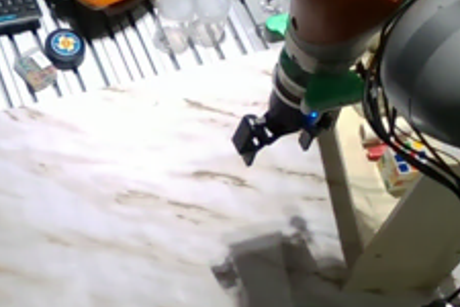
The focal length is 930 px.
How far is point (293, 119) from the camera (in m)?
1.214
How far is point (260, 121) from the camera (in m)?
1.242
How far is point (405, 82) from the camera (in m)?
0.878
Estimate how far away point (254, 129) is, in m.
1.238
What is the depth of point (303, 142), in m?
1.347
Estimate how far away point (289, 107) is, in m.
1.199
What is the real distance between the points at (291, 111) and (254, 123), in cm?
5.5
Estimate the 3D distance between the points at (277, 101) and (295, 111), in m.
0.030
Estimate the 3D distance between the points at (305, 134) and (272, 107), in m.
0.126
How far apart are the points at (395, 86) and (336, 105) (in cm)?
37.1
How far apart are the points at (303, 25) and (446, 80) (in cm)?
25.6
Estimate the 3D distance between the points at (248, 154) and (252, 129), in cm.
7.4
